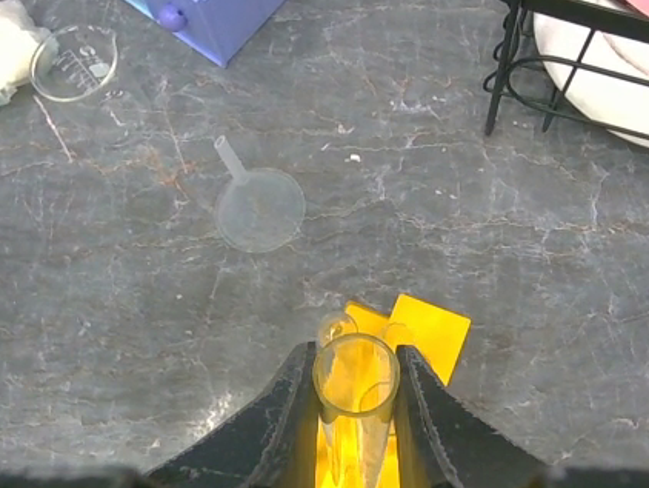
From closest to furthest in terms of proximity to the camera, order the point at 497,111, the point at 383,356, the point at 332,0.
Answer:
the point at 383,356 < the point at 497,111 < the point at 332,0

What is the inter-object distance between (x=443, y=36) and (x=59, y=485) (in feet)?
1.541

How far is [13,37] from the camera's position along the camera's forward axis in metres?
0.457

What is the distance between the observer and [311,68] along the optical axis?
463 mm

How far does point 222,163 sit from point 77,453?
217 mm

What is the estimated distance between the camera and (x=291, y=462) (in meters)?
0.089

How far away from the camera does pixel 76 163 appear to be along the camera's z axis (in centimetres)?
45.9

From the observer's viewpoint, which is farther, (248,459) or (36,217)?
(36,217)

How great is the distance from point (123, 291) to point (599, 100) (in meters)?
0.336

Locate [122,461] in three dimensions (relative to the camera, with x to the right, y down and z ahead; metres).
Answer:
(-0.128, 0.138, 0.382)

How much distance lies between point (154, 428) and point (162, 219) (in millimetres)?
144

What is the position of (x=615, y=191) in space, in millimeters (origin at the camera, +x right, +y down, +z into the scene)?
(200, -36, 401)

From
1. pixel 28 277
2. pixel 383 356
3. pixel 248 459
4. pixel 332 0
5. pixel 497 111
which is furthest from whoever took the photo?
pixel 332 0

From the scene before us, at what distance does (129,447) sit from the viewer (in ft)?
1.261

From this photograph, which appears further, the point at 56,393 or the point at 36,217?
the point at 36,217

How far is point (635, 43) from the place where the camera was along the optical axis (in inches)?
14.76

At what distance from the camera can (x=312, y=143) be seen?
0.441 metres

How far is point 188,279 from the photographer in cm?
41.8

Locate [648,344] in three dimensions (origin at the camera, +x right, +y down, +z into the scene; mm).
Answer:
(206, 63, 365)

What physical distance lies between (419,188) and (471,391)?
0.143 meters

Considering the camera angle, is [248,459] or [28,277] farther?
[28,277]

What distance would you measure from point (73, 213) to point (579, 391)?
368mm

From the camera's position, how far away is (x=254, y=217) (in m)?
0.427
